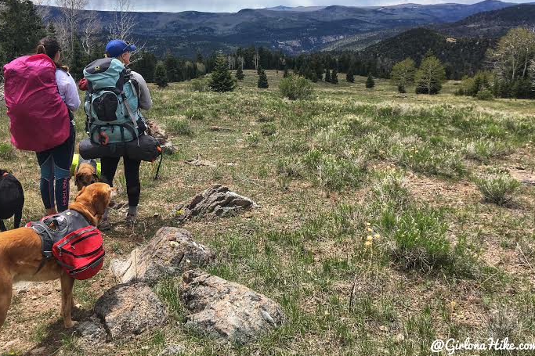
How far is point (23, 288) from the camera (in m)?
4.379
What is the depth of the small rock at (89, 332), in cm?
339.8
